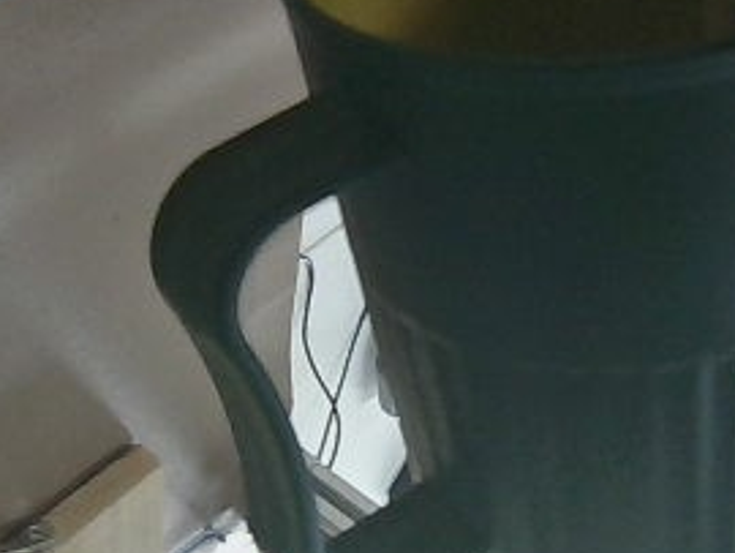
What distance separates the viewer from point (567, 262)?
5.65 inches

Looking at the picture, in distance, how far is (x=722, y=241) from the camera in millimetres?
139

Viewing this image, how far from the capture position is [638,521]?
0.549 ft

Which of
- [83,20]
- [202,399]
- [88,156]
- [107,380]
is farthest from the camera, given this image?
[202,399]

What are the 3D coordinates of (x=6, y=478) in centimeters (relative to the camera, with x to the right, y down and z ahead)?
(-14.4, 8.1, 50.9)

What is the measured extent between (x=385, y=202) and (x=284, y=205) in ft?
0.047

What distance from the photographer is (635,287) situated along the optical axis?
0.143 m

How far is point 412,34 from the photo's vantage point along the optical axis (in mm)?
169

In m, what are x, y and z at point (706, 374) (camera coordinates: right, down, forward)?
(0.041, 0.012, 0.150)

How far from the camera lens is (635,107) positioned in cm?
13.0

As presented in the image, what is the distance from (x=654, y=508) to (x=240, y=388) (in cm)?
5.7

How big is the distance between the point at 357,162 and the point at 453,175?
1.1 centimetres

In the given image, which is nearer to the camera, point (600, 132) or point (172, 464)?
point (600, 132)

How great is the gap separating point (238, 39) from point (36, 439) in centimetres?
17.8

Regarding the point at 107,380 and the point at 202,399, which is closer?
the point at 107,380

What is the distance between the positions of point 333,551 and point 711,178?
80 millimetres

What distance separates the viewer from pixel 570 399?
155 millimetres

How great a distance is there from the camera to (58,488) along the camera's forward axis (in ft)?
1.799

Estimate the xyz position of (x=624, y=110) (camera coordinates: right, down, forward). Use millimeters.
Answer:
(26, -17, 130)

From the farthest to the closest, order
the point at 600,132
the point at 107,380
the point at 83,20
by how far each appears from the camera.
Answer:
the point at 107,380, the point at 83,20, the point at 600,132

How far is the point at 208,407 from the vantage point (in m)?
0.626

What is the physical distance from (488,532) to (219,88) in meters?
0.330
